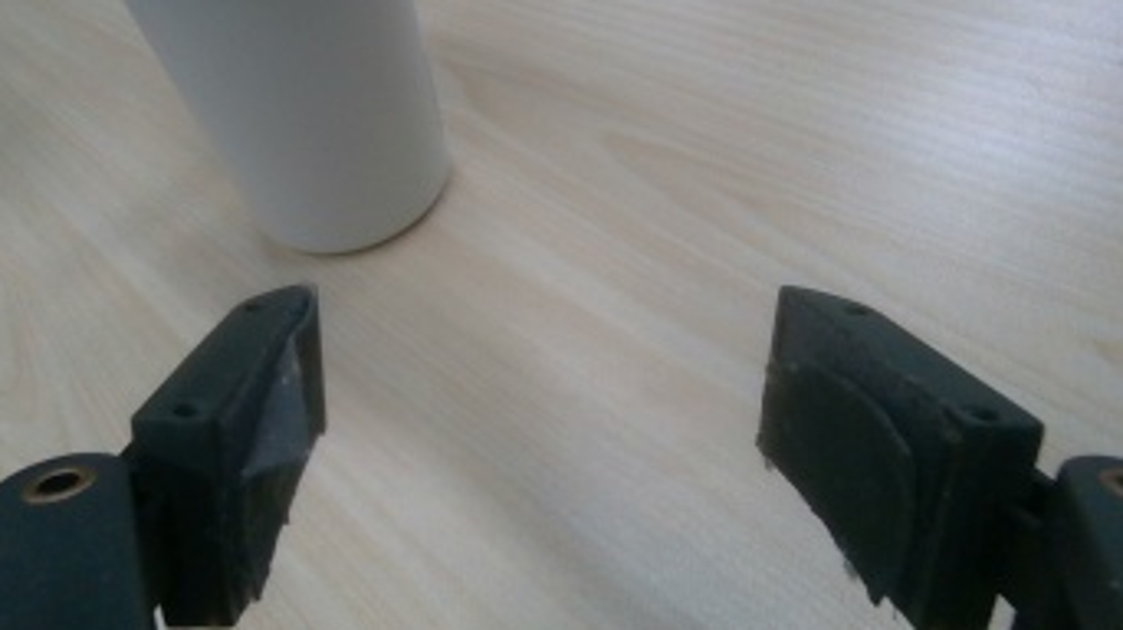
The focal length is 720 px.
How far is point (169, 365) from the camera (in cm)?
21.4
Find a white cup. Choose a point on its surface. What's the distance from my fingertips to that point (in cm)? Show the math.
Where the fingertips would meet: at (534, 323), depth ≈ 11.2 cm
White cup: at (277, 27), depth ≈ 17.0 cm
Forward = object depth − fingertip depth = 17.0 − 11.2 = 5.8 cm
Right of the fingertips ≈ -5.7 cm
Down from the fingertips ≈ -6.7 cm
Total distance = √(forward² + right² + down²) = √(5.8² + (-5.7)² + (-6.7)²) = 10.5 cm
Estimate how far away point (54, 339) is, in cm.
23.0
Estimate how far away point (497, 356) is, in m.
0.195
